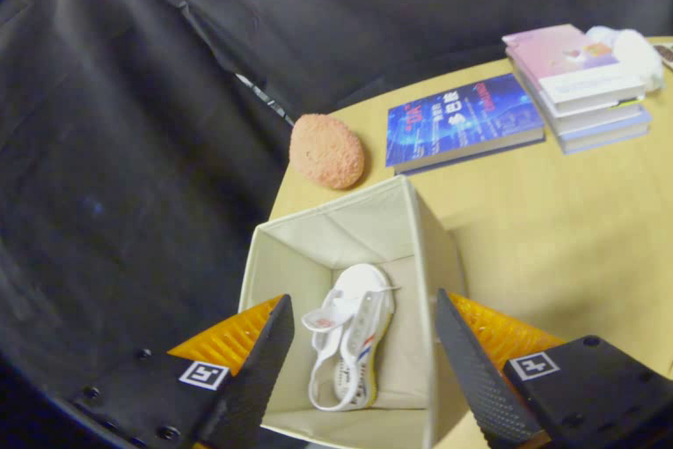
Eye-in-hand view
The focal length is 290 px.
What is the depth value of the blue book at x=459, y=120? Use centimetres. 44.7 centimetres
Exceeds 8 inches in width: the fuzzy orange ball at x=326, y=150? No
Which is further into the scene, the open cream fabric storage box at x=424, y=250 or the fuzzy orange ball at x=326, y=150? The fuzzy orange ball
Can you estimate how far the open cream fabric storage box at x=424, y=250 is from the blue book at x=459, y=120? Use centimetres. 32.8 centimetres
